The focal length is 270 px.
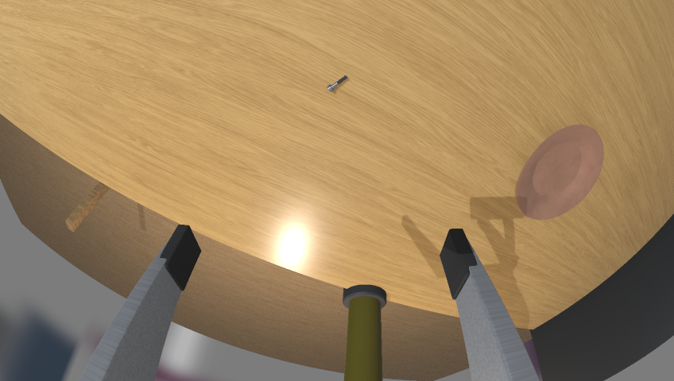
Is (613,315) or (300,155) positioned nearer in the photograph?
(300,155)

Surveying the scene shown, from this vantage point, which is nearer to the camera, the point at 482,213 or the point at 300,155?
the point at 300,155

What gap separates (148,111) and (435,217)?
440 millimetres

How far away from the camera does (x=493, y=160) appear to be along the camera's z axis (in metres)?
0.31

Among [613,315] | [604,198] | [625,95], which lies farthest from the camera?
[613,315]

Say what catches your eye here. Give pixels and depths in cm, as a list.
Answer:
- bolt (336, 83): 26.8 cm
- plate (560, 172): 30.7 cm

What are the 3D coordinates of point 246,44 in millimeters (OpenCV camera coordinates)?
(-96, -155, 249)

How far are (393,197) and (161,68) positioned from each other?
1.145 feet

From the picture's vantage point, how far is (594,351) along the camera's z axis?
0.44m

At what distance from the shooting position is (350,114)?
0.29 metres

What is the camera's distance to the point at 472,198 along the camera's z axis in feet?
1.17

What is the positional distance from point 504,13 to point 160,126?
44.3cm

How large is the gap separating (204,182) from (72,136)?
1.022 feet

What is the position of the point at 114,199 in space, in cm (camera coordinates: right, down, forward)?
(-186.7, 7.7, 174.7)

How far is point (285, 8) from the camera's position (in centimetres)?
22.4

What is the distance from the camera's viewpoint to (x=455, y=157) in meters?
0.32

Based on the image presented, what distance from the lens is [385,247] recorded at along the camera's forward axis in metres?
0.43

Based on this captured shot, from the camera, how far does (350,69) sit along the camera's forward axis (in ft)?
0.86
